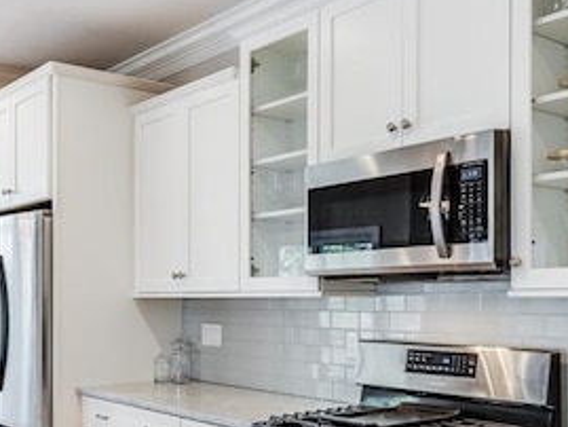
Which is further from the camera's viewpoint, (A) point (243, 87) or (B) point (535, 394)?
(A) point (243, 87)

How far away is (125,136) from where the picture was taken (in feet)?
12.7

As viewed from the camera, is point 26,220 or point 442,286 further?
point 26,220

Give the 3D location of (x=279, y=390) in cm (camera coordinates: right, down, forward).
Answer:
(-2, 79, 340)

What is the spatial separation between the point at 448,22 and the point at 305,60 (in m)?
0.80

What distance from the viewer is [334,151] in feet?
9.25

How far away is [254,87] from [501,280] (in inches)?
49.9

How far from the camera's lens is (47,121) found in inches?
143

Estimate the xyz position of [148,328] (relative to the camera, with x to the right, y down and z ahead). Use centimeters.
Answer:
(-70, 59, 386)

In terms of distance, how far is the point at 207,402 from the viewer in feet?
10.1

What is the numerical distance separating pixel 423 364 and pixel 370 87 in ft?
3.21

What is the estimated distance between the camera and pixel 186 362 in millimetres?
3883

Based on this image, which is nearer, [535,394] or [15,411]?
[535,394]

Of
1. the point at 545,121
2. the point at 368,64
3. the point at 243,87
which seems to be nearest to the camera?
the point at 545,121

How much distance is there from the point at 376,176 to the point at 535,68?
0.57 meters

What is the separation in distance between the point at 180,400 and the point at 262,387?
490mm

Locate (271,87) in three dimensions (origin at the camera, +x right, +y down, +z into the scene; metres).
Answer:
(-0.06, -0.50, 3.22)

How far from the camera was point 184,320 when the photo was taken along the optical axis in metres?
4.01

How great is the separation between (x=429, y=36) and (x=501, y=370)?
3.55 ft

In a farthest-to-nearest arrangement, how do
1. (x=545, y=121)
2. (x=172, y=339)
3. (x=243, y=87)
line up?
(x=172, y=339), (x=243, y=87), (x=545, y=121)

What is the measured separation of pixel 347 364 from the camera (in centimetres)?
313

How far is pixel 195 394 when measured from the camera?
333 cm

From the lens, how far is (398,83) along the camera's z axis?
2.63 m
